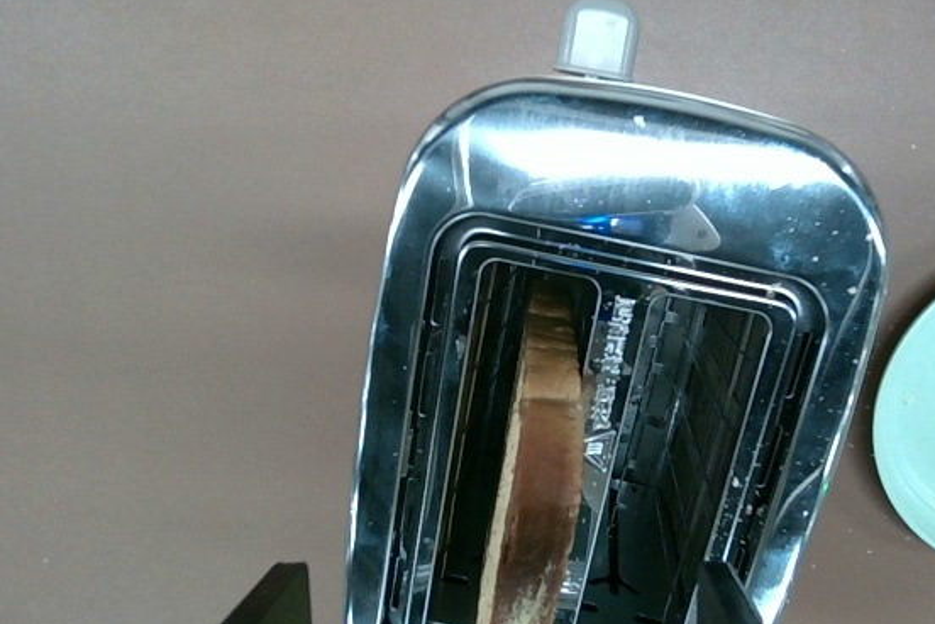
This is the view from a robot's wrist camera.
Query: Is pulling the slice at 532,528 to the right in the photo a way to move it away from the toaster at 708,239?
Result: No
Query: If this image were spun half a turn, would the gripper appear left of the toaster at 708,239?
Result: No
Query: Viewing this photo on a small screen that starts at the top and scrolls down, which of the slice at 532,528 or the toaster at 708,239 comes into view last?
Result: The slice
